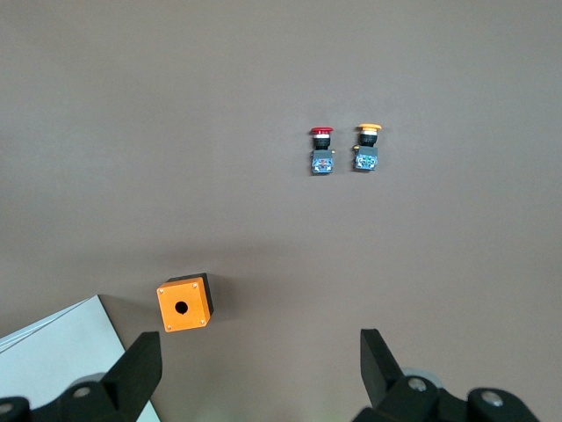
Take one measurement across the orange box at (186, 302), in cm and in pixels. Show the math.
Real size ≈ 8.6 cm
Edge pixels: (159, 308), (210, 298)
Size in pixels = √((210 − 159)² + (308 − 298)²) = 52 px
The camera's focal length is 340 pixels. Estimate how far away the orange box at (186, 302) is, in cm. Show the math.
Depth = focal length × real size ÷ size in pixels = 340 × 8.6 ÷ 52 = 56.2 cm
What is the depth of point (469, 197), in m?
0.608
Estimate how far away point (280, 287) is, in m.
0.629
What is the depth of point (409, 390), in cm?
10.2
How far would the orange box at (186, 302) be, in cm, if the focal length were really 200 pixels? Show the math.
Depth = focal length × real size ÷ size in pixels = 200 × 8.6 ÷ 52 = 33.1 cm
